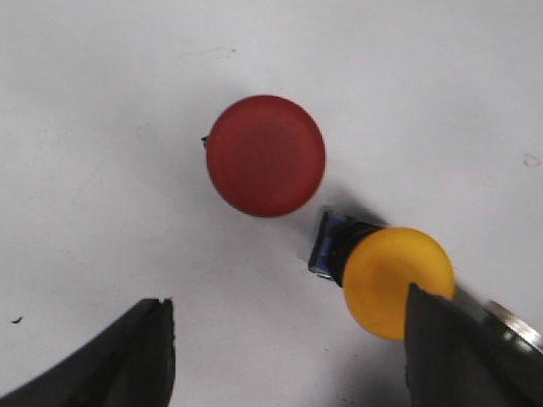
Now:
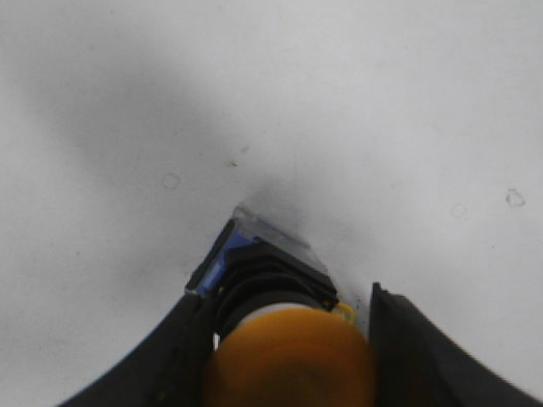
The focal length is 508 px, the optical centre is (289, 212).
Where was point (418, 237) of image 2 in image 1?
[464, 208]
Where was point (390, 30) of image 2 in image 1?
[400, 70]
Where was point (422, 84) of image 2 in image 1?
[434, 99]
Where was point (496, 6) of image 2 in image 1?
[472, 32]
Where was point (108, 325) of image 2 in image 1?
[259, 317]
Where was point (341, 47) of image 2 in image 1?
[369, 91]
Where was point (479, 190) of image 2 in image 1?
[501, 162]
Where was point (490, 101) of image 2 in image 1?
[489, 96]
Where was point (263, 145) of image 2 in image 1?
[333, 170]
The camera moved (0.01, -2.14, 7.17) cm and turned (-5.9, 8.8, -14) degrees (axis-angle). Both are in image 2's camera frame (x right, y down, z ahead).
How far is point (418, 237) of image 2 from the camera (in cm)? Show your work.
Match in image 1: (464, 208)
Lens distortion: small
Corrected for the turn = (464, 208) rotated by (5.9, -8.8, 14) degrees = (384, 189)
Disparity in y = 189 - 237 = -48 px
Pixels from centre = 189 - 212 = -23 px
Depth = (focal length · move down - pixels from centre · move ahead) / disparity = (508 · (-2.14) - (-23) · 7.17) / (-48) = (-1087.12 - (-164.91)) / (-48) = -922.21 / (-48) = 19.2 cm
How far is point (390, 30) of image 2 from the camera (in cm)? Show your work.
Match in image 1: (400, 70)
Lens distortion: small
Corrected for the turn = (400, 70) rotated by (5.9, -8.8, 14) degrees = (361, 39)
Disparity in x = 361 - 390 = -29 px
Pixels from centre = 361 - 289 = 72 px
Depth = (focal length · move right - pixels from centre · move ahead) / disparity = (508 · 0.01 - 72 · 7.17) / (-29) = (5.08 - 516.24) / (-29) = -511.16 / (-29) = 17.6 cm
